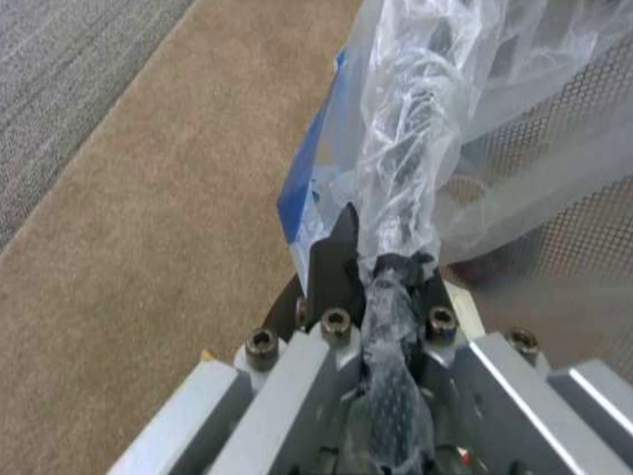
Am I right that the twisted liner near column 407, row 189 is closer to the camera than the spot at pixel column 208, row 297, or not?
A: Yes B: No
A
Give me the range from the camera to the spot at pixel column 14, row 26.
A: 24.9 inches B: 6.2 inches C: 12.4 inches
A
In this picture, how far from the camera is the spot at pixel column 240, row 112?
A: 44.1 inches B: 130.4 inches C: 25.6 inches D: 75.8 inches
C
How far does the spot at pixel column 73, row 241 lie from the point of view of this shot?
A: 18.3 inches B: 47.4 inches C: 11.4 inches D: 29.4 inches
A
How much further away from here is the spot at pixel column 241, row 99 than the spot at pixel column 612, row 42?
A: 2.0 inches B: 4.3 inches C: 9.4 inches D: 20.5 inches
D
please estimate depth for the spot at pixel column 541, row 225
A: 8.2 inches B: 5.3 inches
A
